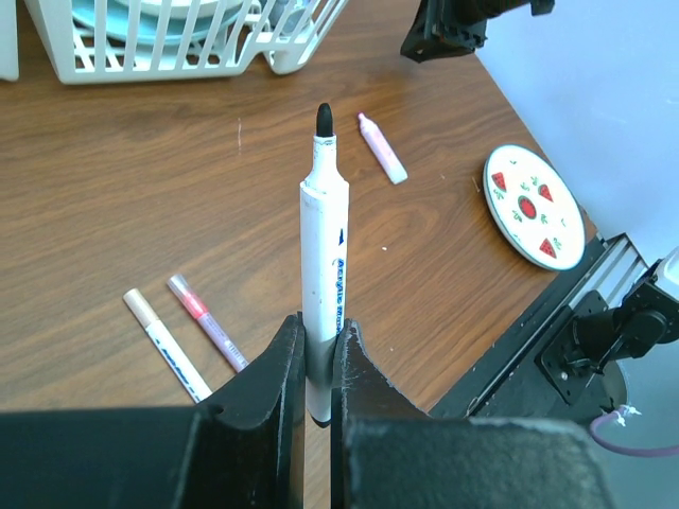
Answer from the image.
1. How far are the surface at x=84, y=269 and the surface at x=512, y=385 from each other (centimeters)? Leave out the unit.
44.3
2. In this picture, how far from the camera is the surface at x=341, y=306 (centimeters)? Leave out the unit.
12.2
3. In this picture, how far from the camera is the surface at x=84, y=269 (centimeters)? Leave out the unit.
30.8
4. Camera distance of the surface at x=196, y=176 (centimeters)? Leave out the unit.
38.2
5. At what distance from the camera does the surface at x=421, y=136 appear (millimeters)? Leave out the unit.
568
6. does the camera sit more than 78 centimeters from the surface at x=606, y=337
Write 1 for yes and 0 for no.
0
